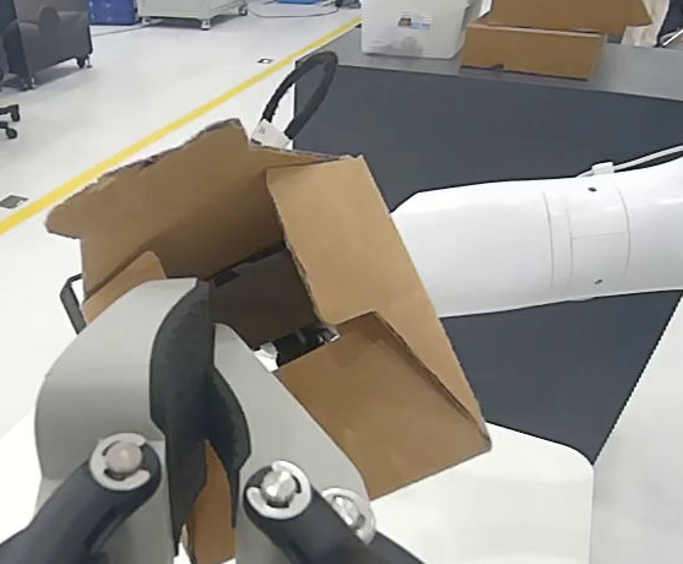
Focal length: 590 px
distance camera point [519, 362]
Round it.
129 centimetres
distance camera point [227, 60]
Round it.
479 centimetres
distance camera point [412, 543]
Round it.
55 centimetres
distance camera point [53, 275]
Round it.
204 centimetres
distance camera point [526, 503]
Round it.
61 centimetres
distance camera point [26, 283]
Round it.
197 centimetres
